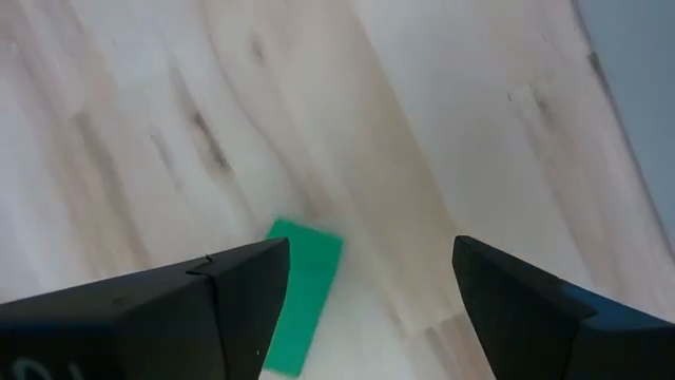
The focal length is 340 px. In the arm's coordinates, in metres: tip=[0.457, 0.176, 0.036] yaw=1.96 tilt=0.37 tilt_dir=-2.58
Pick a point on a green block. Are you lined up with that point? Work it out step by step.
Green block: pixel (314, 244)
Where the gripper would land: (370, 239)
Error right in the image: about -0.025 m
Error up in the image: about -0.002 m
Image right, in the arm's axes = (cos(yaw), sin(yaw)) = (cos(1.96), sin(1.96)) = (-0.379, 0.925)
Image up, in the arm's axes = (-sin(yaw), cos(yaw)) = (-0.925, -0.379)
Move = error right * image right + error up * image up = -0.025 * (-0.379, 0.925) + (-0.002) * (-0.925, -0.379) = (0.011, -0.022) m
Target = tip + move = (0.457, 0.176) + (0.011, -0.022) = (0.468, 0.154) m
Distance to move = sqrt(0.011^2 + (-0.022)^2) = 0.025 m
Lined up (within 0.02 m)? 0.025 >= 0.02, so no
